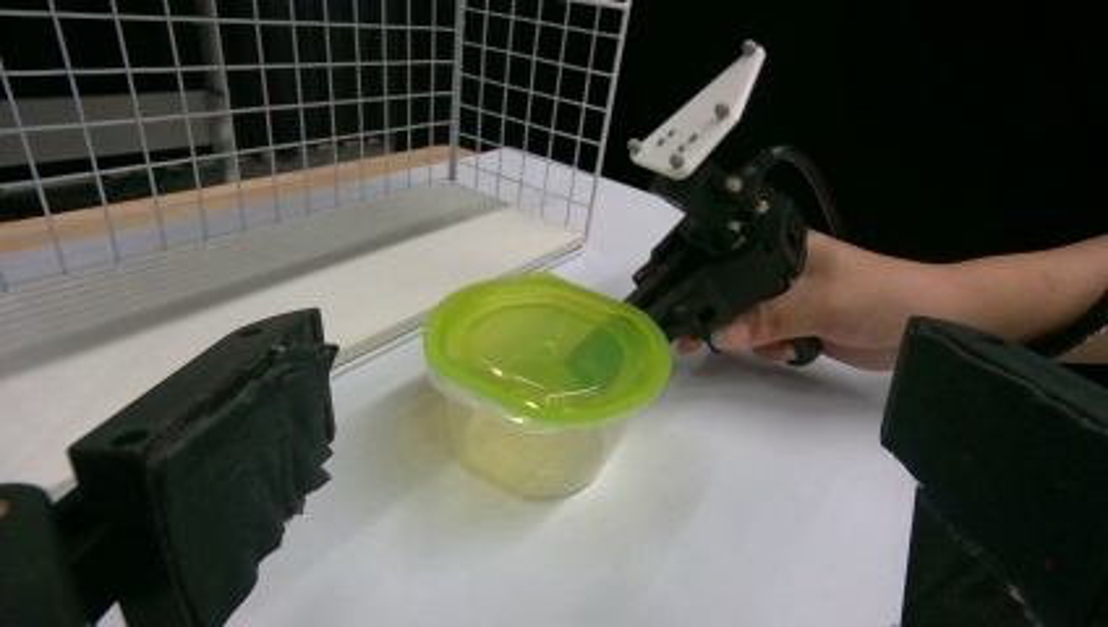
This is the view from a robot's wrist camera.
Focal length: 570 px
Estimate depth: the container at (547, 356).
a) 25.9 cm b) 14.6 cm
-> a)
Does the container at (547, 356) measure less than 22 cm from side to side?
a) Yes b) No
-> a)
